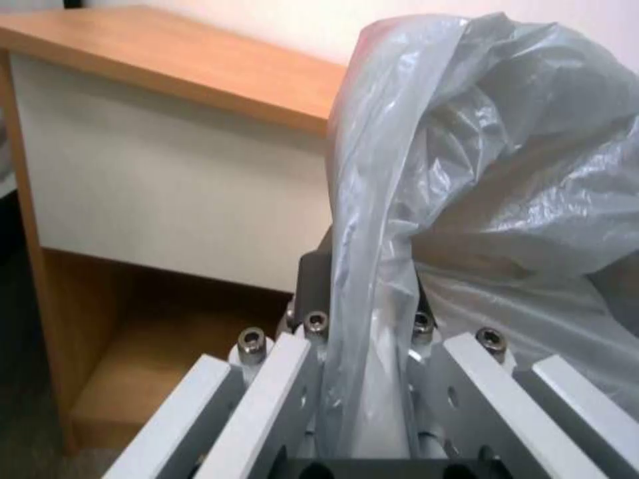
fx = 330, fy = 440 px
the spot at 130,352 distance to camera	51.7 centimetres
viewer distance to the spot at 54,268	36.3 centimetres
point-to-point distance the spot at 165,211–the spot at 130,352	29.9 centimetres
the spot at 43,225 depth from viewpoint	31.3 centimetres
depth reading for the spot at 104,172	29.6 centimetres
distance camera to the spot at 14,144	28.3 centimetres
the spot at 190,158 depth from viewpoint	29.7 centimetres
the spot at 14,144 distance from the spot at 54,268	12.3 centimetres
